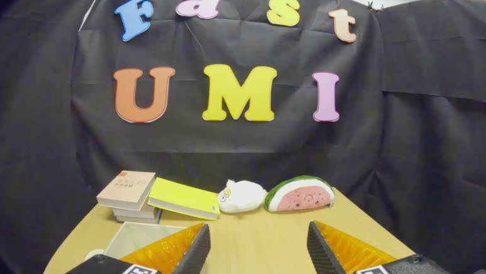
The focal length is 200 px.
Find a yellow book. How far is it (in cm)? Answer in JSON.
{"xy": [185, 198], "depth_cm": 68.0}
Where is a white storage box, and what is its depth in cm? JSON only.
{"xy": [134, 239], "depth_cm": 38.9}
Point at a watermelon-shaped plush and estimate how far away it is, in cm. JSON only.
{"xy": [300, 194], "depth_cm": 78.1}
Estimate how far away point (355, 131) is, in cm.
113.3
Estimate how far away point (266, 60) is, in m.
0.941
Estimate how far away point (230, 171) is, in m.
1.018
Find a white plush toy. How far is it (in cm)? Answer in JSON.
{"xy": [242, 196], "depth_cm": 74.3}
